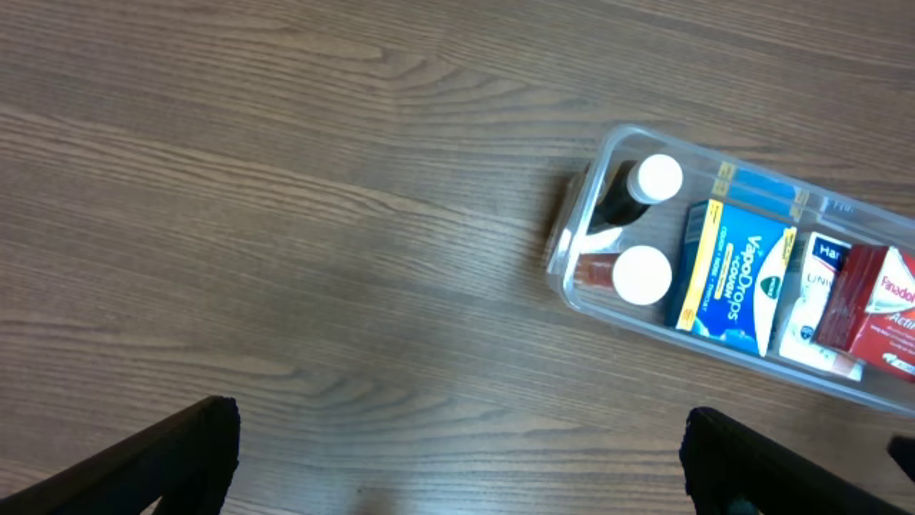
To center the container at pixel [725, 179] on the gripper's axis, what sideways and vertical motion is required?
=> 20.4 cm right, 2.9 cm down.
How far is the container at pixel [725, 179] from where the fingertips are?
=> About 34.3 cm.
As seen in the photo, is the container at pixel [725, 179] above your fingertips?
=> Yes.
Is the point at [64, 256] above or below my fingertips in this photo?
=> Above.
